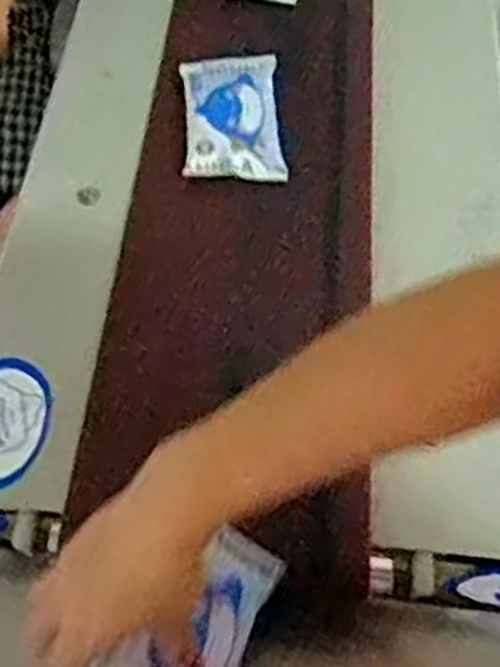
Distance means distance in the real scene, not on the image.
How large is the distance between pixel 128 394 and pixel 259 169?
0.698 feet

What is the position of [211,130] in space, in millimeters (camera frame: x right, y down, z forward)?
(-33, -172, 754)

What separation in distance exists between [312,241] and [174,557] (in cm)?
34.0

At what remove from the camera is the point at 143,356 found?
697mm

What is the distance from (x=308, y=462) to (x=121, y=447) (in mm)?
258

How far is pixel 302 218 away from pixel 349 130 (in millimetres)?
105

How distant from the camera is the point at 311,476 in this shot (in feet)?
1.48

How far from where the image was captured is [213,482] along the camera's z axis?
0.46 m

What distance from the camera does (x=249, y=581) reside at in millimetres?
582

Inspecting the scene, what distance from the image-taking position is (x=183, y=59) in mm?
812

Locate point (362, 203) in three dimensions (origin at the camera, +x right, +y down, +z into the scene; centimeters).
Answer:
(9.3, -10.9, 75.7)

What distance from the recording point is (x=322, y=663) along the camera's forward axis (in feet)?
2.33

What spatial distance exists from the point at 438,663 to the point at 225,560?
0.21 metres

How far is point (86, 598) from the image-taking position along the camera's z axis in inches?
18.49

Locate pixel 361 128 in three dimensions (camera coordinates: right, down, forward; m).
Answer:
(0.097, -0.180, 0.789)

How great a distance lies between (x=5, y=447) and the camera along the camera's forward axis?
0.63 metres

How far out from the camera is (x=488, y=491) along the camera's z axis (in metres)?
0.61
